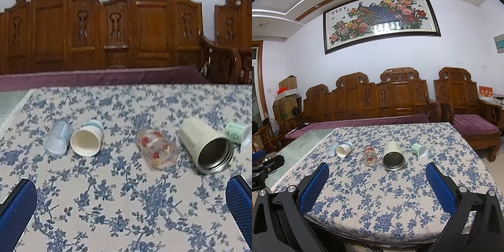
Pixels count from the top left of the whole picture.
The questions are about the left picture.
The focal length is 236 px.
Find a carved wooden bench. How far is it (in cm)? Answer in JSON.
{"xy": [102, 32], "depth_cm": 150.8}
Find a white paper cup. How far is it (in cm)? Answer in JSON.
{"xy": [87, 138], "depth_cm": 53.4}
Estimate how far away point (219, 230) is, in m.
0.351
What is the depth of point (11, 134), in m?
0.621
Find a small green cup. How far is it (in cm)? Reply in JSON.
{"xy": [238, 133], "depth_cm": 55.3}
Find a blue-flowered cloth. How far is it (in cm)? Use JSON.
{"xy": [125, 228], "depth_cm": 36.5}
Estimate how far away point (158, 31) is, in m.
1.520
